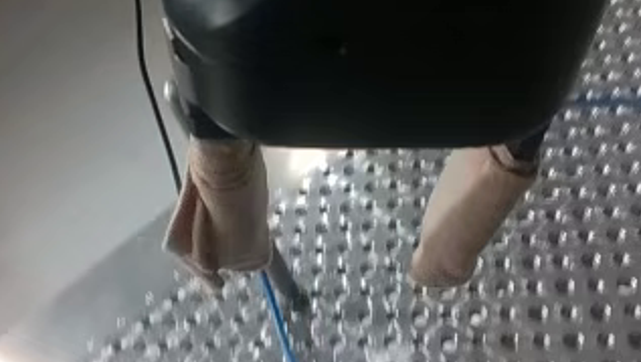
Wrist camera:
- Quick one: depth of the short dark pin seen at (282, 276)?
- 0.317 metres
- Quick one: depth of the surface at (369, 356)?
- 0.306 metres
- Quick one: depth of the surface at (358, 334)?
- 0.315 metres
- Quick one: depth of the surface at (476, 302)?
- 0.311 metres
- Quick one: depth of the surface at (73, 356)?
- 0.345 metres
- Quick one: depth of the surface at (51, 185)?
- 1.441 metres
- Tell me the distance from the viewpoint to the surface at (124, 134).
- 1.489 metres
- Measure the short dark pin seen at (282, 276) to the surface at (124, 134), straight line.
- 1.267 metres
